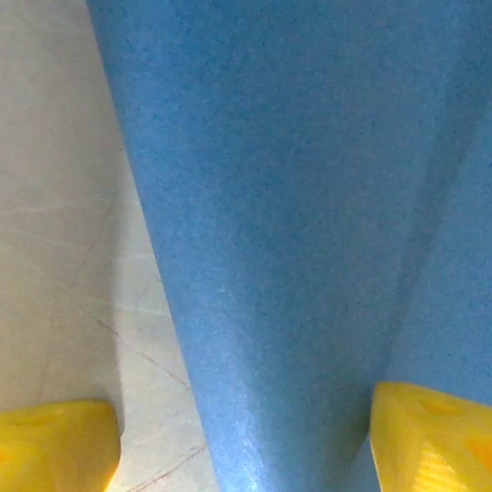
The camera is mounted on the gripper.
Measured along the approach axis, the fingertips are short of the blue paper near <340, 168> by 10 millimeters.
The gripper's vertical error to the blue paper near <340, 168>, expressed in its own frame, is 44 millimeters up.
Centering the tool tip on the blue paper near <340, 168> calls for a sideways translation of 17 millimeters right.
